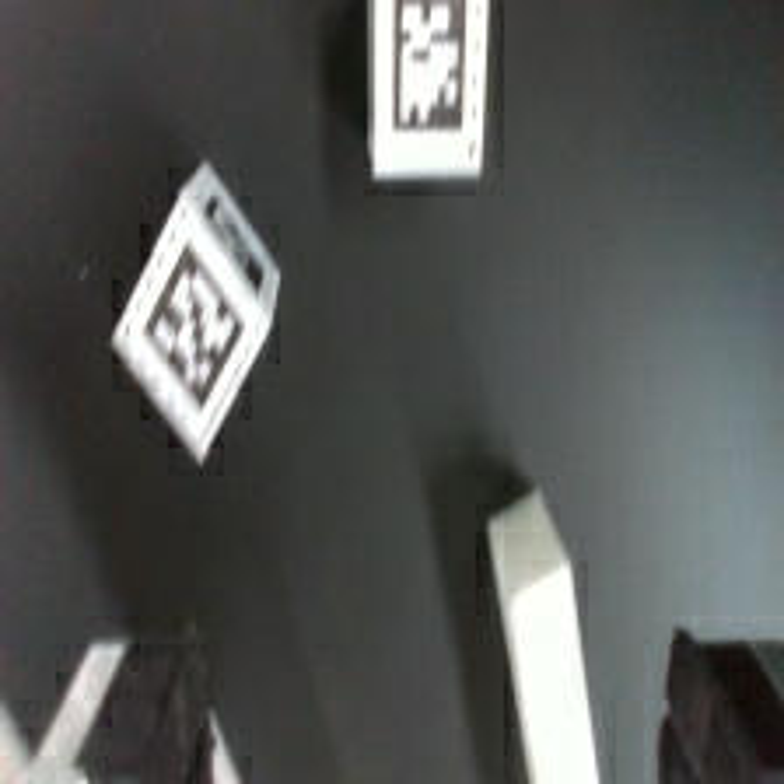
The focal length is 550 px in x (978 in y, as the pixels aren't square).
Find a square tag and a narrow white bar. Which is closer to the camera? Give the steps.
Square tag: pixel (201, 313), depth ≈ 15.6 cm
Narrow white bar: pixel (533, 582), depth ≈ 18.6 cm
Depths: 15.6 < 18.6
Closer to the camera: square tag
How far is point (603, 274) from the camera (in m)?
0.201
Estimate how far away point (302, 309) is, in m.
0.190
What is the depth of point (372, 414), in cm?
20.1
